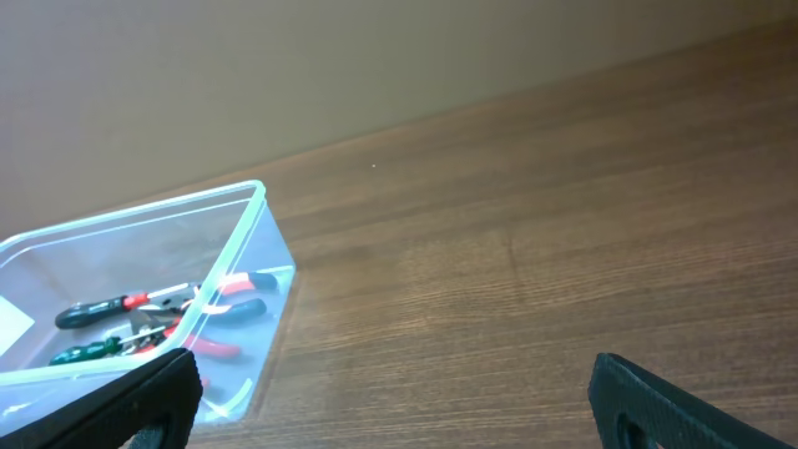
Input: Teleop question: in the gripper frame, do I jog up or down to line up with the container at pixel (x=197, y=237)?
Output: down
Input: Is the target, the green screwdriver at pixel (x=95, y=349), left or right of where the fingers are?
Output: left
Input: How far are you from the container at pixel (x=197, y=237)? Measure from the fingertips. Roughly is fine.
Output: 36 centimeters
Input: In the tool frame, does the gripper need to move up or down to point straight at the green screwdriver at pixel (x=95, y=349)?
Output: down
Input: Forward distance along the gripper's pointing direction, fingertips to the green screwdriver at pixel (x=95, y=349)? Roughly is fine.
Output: 21 centimeters
